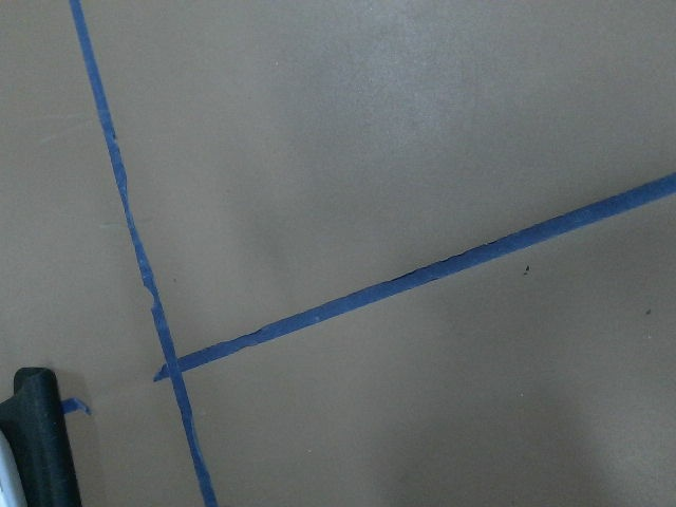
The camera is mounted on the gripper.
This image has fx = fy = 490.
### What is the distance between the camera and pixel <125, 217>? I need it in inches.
14.4

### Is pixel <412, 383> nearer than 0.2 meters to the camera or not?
no

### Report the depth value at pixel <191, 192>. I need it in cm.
35.1

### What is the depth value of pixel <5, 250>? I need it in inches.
15.7

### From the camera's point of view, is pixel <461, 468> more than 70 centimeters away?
no

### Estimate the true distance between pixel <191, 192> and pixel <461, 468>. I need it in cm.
25.5

